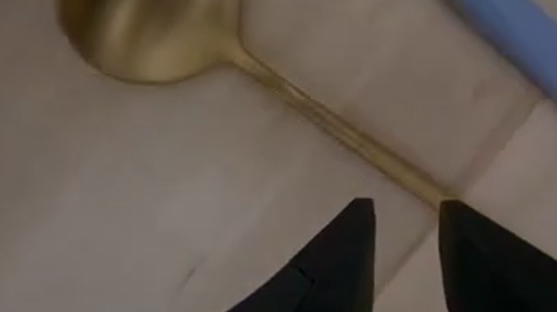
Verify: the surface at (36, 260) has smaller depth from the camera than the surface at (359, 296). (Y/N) N
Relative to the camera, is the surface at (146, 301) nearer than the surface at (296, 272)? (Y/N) N
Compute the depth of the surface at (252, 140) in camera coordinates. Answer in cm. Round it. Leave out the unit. 14
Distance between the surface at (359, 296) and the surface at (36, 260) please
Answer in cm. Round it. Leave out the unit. 11
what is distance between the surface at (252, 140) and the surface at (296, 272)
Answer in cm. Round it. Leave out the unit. 8
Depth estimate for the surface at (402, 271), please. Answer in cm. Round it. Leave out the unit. 16
